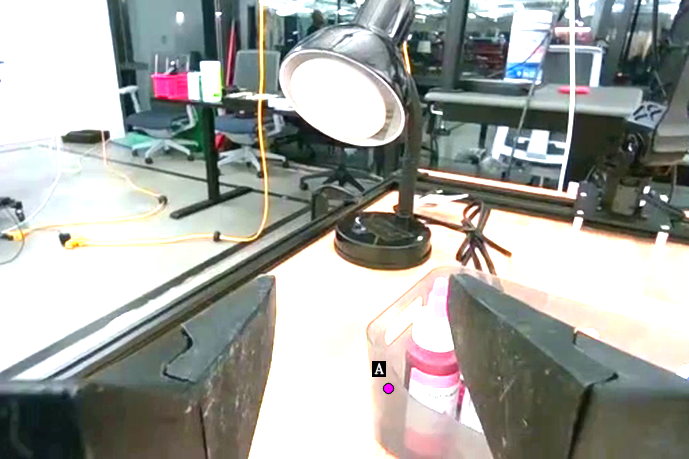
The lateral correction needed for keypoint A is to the right.
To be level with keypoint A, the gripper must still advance 117 millimetres.
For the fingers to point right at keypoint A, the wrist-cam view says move down.
